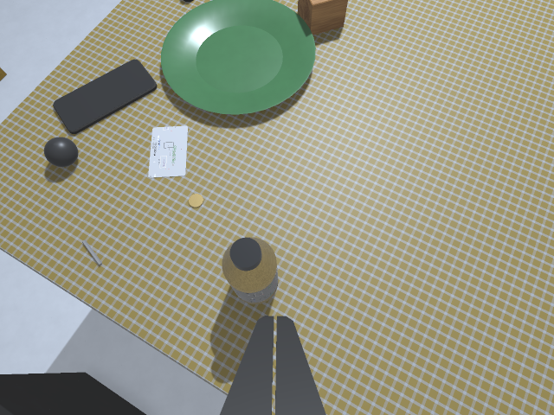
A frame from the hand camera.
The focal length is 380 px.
From the viewpoint of this photo, the card at x=168, y=151 is 56.7 cm away.
From where the picture was taken, the coin at x=196, y=201 is about 53.4 cm away.
Seen from the camera, the phone at x=104, y=96 lies at a depth of 59.9 cm.
Seen from the camera, the ball at x=61, y=151 lies at a depth of 52.8 cm.
Between the plate at x=238, y=55 and the coin at x=196, y=201, the distance is 26.5 cm.
